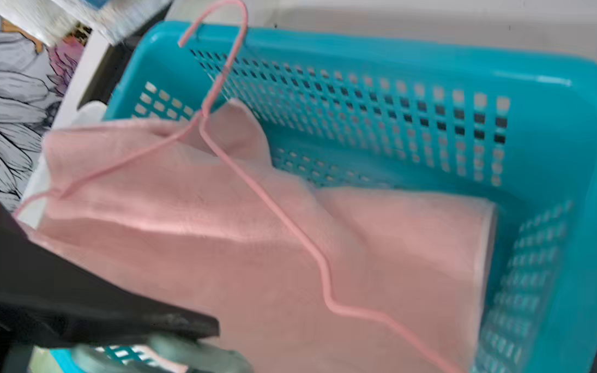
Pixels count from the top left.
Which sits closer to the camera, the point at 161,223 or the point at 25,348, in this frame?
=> The point at 25,348 is nearer the lens.
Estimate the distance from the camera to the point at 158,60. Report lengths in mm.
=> Roughly 334 millimeters from the viewpoint.
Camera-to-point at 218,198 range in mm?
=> Roughly 272 millimeters from the viewpoint.
